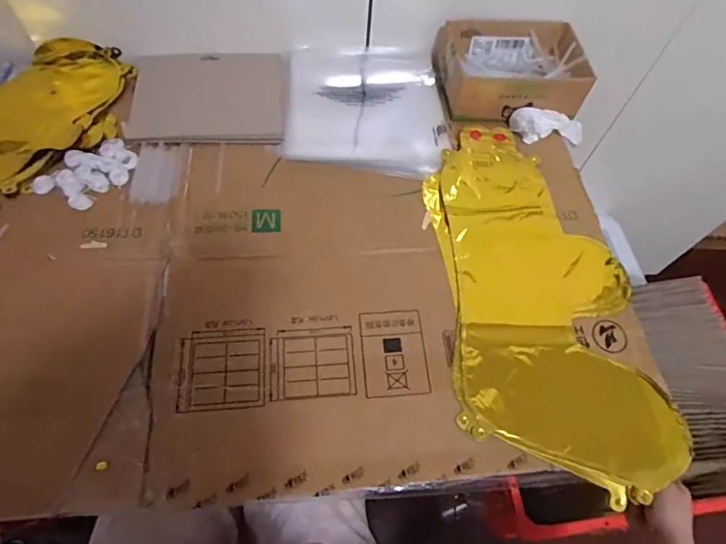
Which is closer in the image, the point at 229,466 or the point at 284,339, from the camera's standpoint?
the point at 229,466

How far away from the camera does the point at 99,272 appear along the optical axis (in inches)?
20.24

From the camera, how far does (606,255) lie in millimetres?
545

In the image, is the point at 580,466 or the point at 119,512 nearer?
the point at 580,466

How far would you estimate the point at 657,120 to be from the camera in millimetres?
1021

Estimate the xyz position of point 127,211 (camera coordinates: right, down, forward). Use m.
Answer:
(-0.271, -0.069, 0.539)

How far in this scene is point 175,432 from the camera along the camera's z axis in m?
0.436

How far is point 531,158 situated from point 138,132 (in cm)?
50.9

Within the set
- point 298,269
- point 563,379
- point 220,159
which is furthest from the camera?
point 220,159

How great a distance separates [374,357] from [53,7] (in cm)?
61.2

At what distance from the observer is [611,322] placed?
513 millimetres

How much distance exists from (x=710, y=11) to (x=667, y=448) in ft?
2.708

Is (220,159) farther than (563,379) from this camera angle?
Yes

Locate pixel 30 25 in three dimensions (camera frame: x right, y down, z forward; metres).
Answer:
(-0.432, -0.320, 0.608)

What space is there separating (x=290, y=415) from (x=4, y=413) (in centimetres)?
30.4

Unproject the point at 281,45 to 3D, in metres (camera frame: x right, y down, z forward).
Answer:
(-0.126, -0.352, 0.726)

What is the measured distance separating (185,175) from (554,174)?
1.555ft

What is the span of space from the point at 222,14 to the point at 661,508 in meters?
0.831

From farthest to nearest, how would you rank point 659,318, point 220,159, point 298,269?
point 659,318 → point 220,159 → point 298,269

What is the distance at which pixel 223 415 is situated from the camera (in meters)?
0.446

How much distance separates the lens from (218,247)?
1.726ft

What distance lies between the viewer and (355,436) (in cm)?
44.2

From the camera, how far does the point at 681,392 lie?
0.710m
